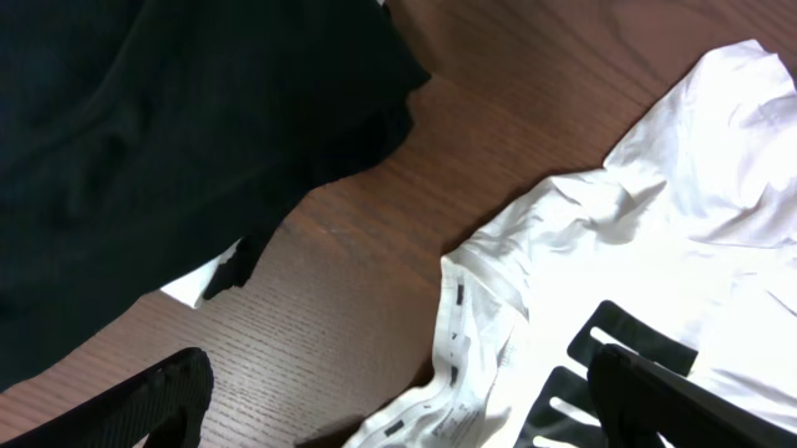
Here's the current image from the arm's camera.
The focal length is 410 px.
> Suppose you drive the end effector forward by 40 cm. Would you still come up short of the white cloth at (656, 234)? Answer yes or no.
No.
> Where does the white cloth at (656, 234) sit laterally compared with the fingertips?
Close to 19 cm to the right.
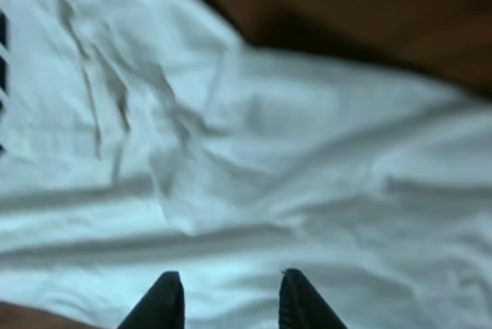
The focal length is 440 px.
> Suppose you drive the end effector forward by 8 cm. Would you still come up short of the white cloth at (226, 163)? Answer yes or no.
Yes.
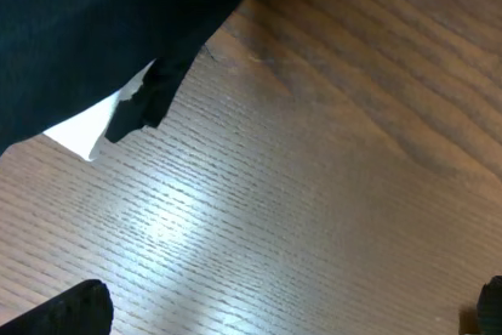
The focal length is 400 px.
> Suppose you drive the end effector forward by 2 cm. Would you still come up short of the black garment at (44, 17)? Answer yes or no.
Yes.
